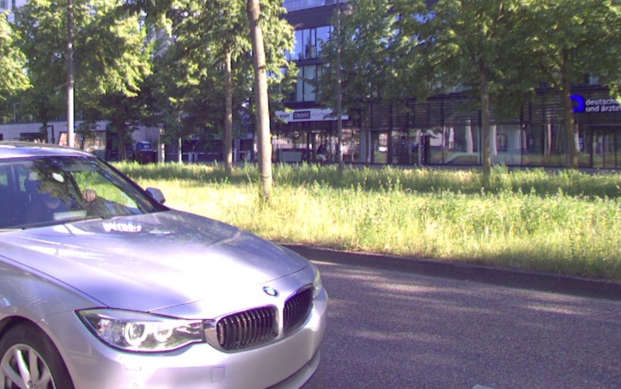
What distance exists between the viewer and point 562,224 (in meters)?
8.04

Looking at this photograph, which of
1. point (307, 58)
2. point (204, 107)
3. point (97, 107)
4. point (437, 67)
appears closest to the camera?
point (437, 67)

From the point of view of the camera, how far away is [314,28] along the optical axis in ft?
167

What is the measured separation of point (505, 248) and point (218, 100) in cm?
2991

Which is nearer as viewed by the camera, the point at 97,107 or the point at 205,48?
the point at 205,48

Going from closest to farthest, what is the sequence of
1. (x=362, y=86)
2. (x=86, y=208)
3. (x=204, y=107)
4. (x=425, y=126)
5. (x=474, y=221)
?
(x=86, y=208) < (x=474, y=221) < (x=362, y=86) < (x=204, y=107) < (x=425, y=126)

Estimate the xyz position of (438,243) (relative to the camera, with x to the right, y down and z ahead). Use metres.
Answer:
(1.44, 0.53, 7.66)

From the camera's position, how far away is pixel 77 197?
4256 mm

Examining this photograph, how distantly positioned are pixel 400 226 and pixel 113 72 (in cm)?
2637

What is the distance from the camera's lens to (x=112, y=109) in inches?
1660

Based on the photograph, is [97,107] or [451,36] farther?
[97,107]

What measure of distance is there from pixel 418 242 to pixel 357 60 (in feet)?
84.2

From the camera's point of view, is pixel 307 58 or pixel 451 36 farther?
pixel 307 58

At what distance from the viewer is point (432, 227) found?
8.60 meters

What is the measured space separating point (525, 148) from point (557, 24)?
2641cm

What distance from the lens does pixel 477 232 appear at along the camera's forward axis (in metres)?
8.01

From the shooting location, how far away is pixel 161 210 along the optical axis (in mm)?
4410

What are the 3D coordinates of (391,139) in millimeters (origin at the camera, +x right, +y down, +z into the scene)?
(5946, -4065, 48500)

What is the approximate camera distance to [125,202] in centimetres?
443

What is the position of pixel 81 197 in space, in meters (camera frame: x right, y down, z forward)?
(-1.61, 0.03, 4.25)

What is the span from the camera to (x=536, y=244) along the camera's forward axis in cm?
748

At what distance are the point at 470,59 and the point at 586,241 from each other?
1251cm

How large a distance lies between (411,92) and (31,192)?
16854 millimetres
